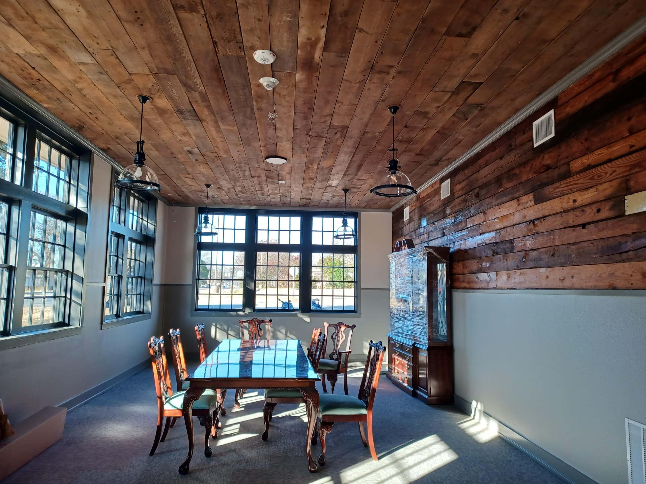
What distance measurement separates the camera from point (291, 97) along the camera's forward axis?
11.6ft

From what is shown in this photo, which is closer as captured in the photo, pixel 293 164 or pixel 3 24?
pixel 3 24

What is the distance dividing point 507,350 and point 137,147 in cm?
404

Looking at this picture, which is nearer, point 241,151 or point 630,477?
point 630,477

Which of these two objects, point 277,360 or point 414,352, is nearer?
point 277,360

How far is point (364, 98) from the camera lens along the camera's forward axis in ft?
11.6

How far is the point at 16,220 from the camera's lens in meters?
3.85

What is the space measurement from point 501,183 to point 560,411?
7.03 ft

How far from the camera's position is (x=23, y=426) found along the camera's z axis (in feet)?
11.2

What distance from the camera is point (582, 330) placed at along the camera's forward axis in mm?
3023

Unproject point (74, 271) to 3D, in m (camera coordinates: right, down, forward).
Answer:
(-2.88, 0.34, 4.80)

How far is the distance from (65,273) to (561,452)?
518cm

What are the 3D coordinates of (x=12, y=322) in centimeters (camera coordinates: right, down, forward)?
(-282, 73, 377)

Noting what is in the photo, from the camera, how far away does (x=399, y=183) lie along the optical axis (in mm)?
3814

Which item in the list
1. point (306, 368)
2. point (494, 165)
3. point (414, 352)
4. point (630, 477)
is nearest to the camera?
point (630, 477)

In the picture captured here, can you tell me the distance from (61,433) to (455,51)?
457cm

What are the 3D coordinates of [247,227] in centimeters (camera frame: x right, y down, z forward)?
(-153, -29, 840)

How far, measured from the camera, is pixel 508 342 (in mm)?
3984

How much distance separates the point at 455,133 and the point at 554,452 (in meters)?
3.00

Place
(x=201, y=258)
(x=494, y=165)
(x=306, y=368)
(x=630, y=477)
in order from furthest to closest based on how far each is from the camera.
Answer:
1. (x=201, y=258)
2. (x=494, y=165)
3. (x=306, y=368)
4. (x=630, y=477)

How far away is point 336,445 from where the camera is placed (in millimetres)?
3752

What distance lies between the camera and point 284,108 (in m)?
3.74

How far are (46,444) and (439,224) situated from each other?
497 cm
